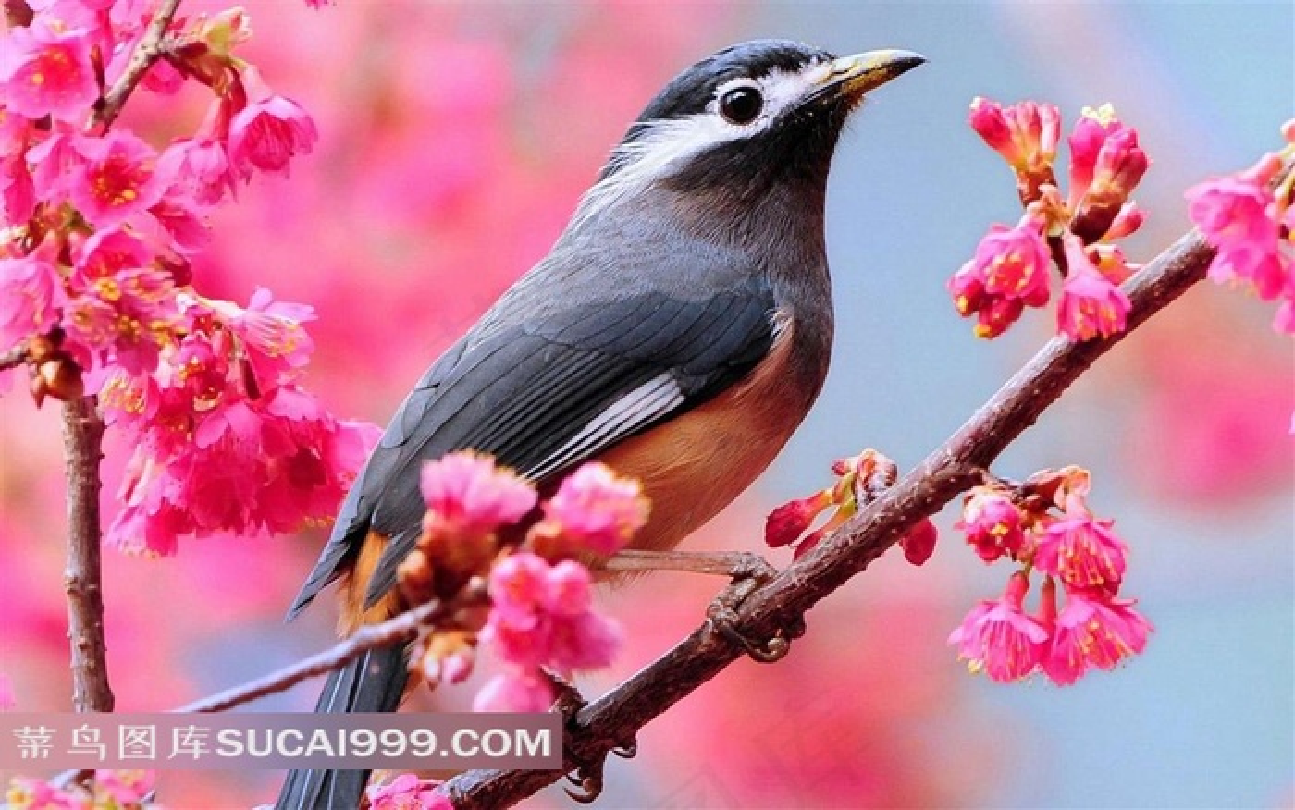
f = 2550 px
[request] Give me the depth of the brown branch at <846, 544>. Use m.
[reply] 0.40 metres
